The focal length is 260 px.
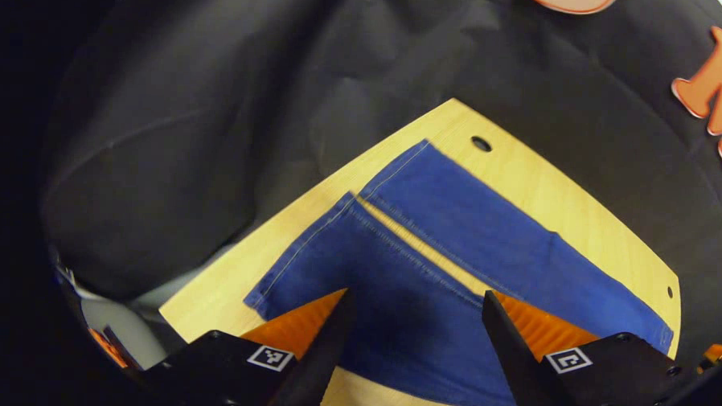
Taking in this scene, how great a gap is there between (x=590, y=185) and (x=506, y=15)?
573 millimetres

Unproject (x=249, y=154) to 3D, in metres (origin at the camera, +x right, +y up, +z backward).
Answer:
(-0.329, 0.149, -0.687)

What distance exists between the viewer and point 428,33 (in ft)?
1.57

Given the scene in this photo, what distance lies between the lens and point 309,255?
0.944 ft

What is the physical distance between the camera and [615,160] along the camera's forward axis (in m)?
0.40

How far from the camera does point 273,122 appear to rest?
66.6cm

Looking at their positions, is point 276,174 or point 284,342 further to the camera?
point 276,174

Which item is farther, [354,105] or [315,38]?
[354,105]

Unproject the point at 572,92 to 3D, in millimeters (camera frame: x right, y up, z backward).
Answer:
(461, 288, -379)

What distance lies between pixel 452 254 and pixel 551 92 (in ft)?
1.61

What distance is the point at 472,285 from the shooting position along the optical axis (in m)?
0.30

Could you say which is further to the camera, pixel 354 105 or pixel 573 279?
pixel 354 105

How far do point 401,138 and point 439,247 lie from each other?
0.26 meters

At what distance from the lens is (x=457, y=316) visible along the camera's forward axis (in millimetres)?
269

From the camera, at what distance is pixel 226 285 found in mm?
249

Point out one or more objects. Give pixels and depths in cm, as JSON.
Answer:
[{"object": "jeans", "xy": [395, 283], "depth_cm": 28.7}]

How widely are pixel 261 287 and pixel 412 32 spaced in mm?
656

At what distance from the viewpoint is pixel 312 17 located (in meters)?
0.43
